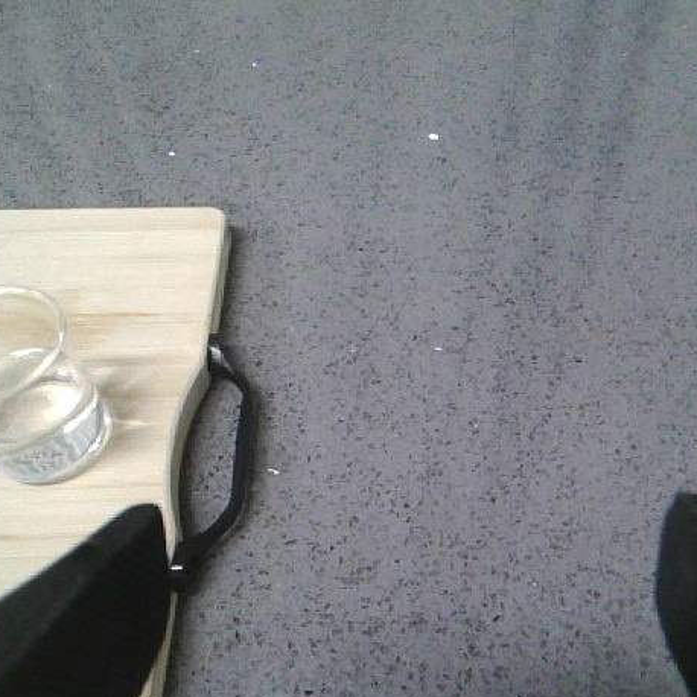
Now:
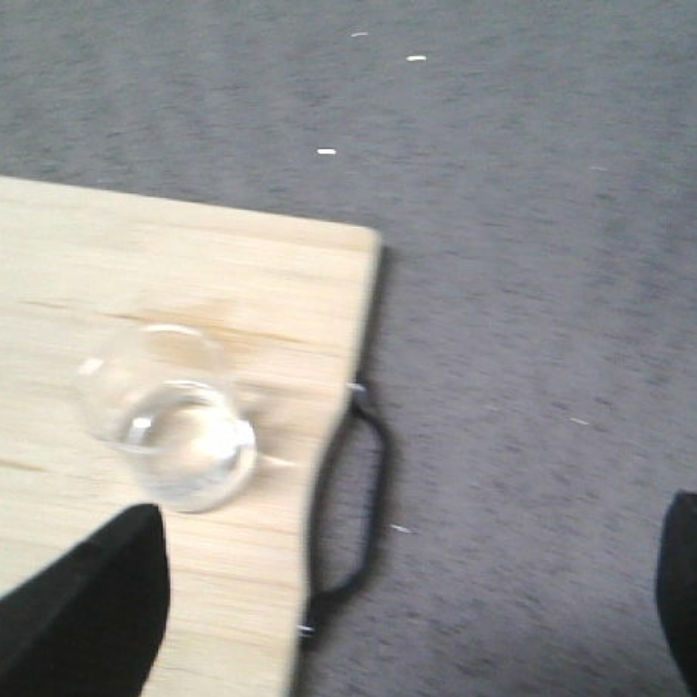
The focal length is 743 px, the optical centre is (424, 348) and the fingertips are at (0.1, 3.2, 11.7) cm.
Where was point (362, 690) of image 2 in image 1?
[246, 619]
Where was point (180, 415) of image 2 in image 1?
[31, 392]
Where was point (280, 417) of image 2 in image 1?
[135, 384]
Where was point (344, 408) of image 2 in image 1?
[200, 365]
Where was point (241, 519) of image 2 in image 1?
[103, 480]
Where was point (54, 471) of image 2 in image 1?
out of view
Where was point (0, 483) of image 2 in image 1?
out of view
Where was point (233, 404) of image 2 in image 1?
[86, 378]
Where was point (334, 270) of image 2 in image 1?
[181, 248]
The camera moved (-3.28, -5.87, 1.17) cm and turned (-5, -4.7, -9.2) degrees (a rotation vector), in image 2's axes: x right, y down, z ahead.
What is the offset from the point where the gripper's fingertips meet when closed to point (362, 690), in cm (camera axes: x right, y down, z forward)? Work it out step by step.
In image 1: (246, 619)
Lens distortion: small
Corrected for the turn = (246, 619) rotated by (5, 4.7, 9.2) degrees = (279, 518)
Shift in y = 518 − 690 = -172 px
Pixels from centre = 518 − 348 = 170 px
Depth = (focal length × move down − pixels from centre × move ahead) ÷ shift = (743 × (-5.87) − 170 × 1.17) ÷ (-172) = (-4361.41 − 198.9) ÷ (-172) = -4560.31 ÷ (-172) = 26.5 cm
Right of the camera = (x − centre x) × depth ÷ focal length = (362 − 424) × 26.5 ÷ 743 = -2.2 cm
Down from the camera = (y − centre y) × depth ÷ focal length = (690 − 348) × 26.5 ÷ 743 = 12.2 cm
Offset = (right, down, depth) − fingertips = (-2.2, 12.2, 26.5) − (0.1, 3.2, 11.7) = (-2.3, 9.0, 14.8) cm
Would closing now pinch that exact spot? no
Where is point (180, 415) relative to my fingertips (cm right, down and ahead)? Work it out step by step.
In image 1: (31, 392)
Lens distortion: small
Corrected for the turn = (31, 392) rotated by (5, 4.7, 9.2) degrees = (108, 271)
Shift in y = 271 − 415 = -144 px
Pixels from centre = 271 − 348 = -77 px
Depth = (focal length × move down − pixels from centre × move ahead) ÷ shift = (743 × (-5.87) − (-77) × 1.17) ÷ (-144) = (-4361.41 − (-90.09)) ÷ (-144) = -4271.32 ÷ (-144) = 29.7 cm
Right of the camera = (x − centre x) × depth ÷ focal length = (180 − 424) × 29.7 ÷ 743 = -9.8 cm
Down from the camera = (y − centre y) × depth ÷ focal length = (415 − 348) × 29.7 ÷ 743 = 2.7 cm
Offset = (right, down, depth) − fingertips = (-9.8, 2.7, 29.7) − (0.1, 3.2, 11.7) = (-9.9, -0.5, 18.0) cm
Would closing now pinch that exact spot? no
